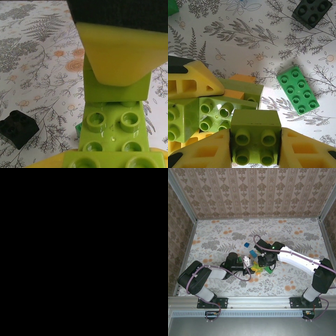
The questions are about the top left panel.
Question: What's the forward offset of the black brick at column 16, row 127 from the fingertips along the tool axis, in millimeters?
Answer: roughly 87 mm

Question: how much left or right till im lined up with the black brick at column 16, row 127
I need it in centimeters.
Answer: 10.2 cm left

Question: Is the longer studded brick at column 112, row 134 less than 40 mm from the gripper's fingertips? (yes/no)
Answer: yes

